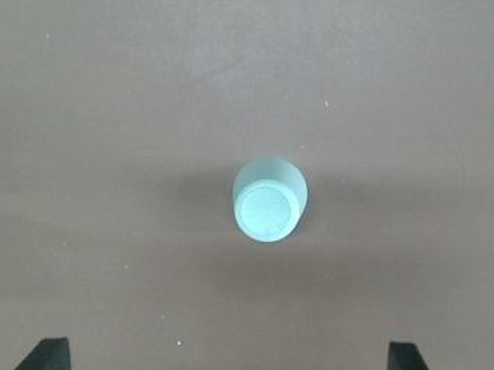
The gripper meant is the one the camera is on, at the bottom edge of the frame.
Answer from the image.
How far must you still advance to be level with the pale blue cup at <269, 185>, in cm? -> about 31 cm
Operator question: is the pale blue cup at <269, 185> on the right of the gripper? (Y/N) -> Y
